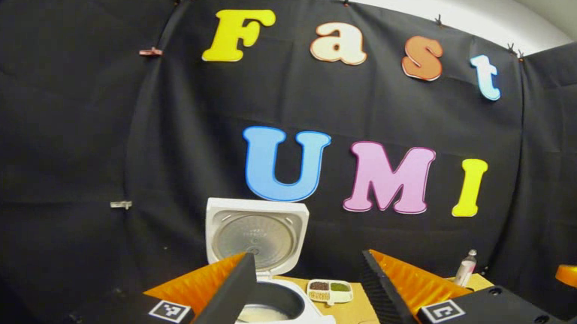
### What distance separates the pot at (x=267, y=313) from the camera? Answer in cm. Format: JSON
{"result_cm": 51.0}

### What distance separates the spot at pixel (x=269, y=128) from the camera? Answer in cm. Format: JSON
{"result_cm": 91.2}

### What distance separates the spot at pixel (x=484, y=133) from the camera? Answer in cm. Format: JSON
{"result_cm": 84.5}

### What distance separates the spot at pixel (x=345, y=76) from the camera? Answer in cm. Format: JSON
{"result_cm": 90.6}

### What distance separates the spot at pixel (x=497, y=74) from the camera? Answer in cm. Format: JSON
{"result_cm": 81.5}

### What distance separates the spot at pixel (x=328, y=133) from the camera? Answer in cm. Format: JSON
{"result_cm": 90.5}

